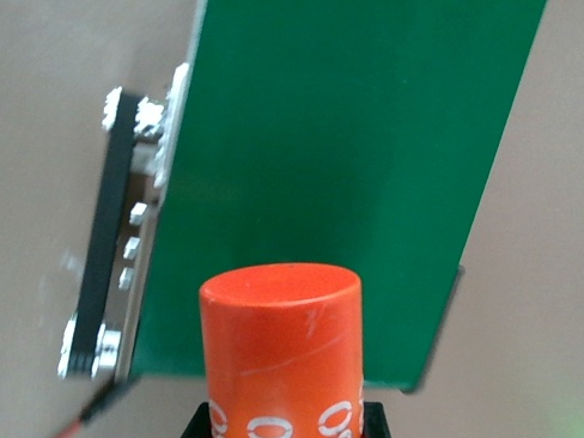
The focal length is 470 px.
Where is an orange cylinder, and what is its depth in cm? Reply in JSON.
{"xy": [281, 323], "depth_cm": 11.1}
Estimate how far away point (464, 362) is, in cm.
36.0
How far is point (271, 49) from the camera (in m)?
0.181
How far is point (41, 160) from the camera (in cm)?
22.7
